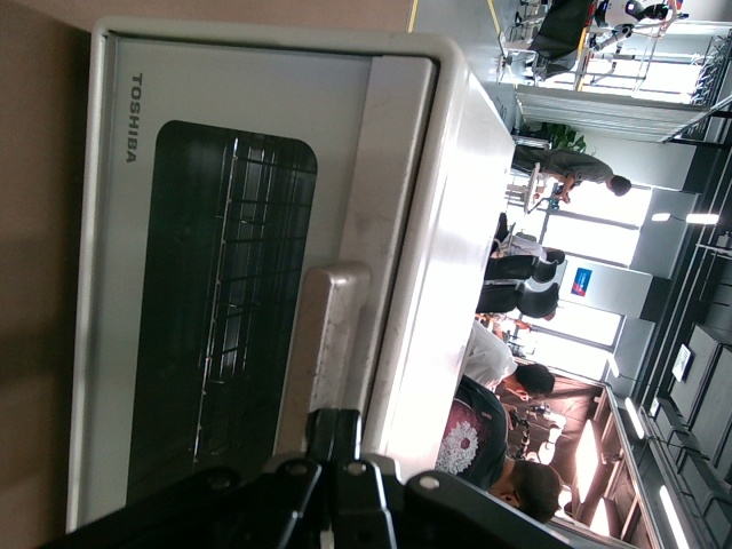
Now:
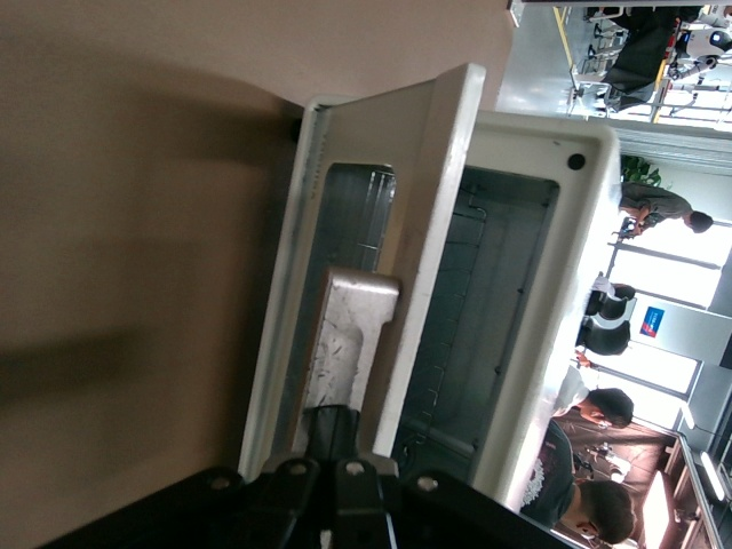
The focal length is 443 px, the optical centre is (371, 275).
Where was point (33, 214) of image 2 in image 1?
out of view
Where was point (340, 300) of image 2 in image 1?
moved
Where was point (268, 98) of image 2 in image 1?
[46, 23]
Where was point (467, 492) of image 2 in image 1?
on the gripper
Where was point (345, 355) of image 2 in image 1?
moved
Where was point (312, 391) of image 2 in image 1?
moved
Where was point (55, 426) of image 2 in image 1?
out of view
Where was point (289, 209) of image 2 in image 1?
[90, 173]
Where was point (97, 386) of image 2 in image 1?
out of view
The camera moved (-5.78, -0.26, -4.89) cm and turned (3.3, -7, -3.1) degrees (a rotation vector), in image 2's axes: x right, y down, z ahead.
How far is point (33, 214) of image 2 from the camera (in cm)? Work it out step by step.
In image 1: out of view, so can't triangulate
Estimated depth ≈ 19.1 cm
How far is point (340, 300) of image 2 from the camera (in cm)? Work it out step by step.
In image 1: it moved, so can't triangulate
Estimated depth ≈ 14.1 cm
